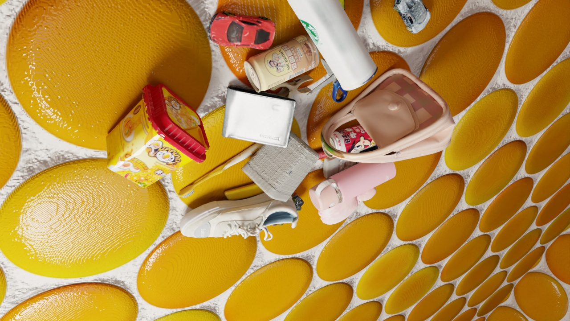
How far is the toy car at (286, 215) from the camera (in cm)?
91.9
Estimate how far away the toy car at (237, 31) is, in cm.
62.7
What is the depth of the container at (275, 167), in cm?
78.2
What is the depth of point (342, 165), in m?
0.933
